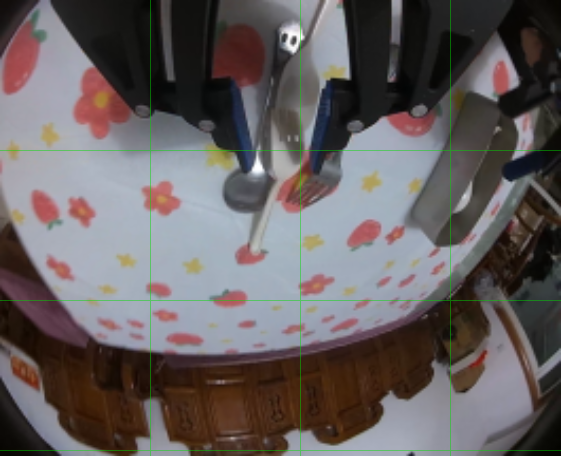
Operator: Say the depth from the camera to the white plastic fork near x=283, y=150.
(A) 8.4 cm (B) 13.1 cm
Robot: (B)
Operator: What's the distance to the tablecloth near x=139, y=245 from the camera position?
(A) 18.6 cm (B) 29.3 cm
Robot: (A)
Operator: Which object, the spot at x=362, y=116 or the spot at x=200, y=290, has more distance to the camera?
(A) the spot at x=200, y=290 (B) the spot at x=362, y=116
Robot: (A)
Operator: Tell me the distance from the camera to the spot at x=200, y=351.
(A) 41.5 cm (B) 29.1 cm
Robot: (A)
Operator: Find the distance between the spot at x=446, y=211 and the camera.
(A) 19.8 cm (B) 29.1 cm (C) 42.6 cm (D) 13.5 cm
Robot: (A)
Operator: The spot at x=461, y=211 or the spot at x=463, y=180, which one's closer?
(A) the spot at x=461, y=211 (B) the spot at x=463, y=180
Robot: (B)
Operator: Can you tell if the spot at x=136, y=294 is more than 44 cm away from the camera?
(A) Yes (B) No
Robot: (B)
